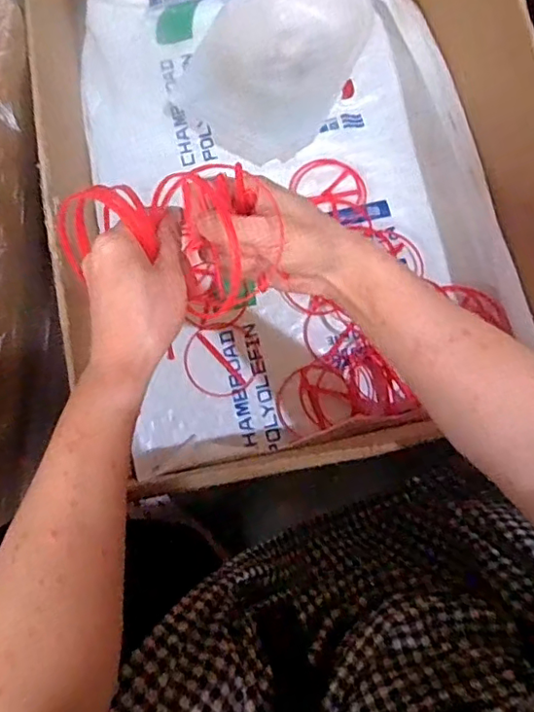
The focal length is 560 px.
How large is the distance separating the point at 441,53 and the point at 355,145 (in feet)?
0.422

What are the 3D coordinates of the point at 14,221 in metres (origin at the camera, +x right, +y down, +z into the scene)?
(-0.229, -0.122, 0.485)

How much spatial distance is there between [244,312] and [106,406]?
1.139 feet

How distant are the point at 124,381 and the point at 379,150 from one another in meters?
0.491

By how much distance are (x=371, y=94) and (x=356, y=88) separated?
1.9 centimetres

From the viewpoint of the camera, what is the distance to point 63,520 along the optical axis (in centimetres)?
29.3

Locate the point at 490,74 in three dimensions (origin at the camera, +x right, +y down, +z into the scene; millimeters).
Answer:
(218, -281, 580)

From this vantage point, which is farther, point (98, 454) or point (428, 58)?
point (428, 58)

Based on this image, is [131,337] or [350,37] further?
[350,37]

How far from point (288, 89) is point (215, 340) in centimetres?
31.1

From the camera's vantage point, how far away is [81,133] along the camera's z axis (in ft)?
1.988

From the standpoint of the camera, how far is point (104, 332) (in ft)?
1.059

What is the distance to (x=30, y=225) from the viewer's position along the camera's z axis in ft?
1.661

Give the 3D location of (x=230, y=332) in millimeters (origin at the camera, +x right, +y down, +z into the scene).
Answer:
(-45, -28, 641)

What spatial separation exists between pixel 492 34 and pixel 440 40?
8.4 centimetres

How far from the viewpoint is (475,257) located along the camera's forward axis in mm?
662

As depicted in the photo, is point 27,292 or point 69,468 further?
point 27,292

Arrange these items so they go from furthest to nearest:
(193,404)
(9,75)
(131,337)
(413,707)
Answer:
(193,404) → (9,75) → (413,707) → (131,337)

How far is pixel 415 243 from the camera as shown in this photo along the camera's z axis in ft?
2.149

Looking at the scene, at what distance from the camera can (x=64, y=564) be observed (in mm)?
288

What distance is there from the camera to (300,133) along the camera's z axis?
2.216ft

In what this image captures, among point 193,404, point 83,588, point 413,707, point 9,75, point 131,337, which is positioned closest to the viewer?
point 83,588

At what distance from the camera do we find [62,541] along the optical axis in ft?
0.952
